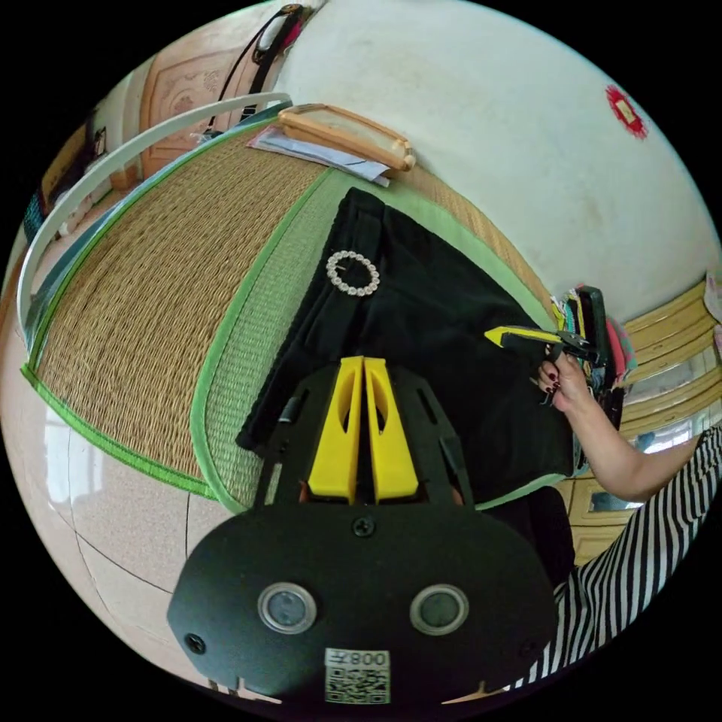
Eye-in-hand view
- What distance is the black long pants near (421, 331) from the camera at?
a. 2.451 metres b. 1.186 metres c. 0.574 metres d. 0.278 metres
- d
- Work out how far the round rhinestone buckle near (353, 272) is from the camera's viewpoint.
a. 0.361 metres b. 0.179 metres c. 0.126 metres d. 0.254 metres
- d
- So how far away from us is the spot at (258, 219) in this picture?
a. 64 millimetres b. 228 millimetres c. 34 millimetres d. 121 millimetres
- b
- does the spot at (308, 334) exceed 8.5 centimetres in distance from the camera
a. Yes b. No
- a
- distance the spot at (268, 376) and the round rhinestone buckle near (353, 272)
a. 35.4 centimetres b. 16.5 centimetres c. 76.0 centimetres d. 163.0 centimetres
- b
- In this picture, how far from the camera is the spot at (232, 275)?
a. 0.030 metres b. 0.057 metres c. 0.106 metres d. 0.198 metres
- d
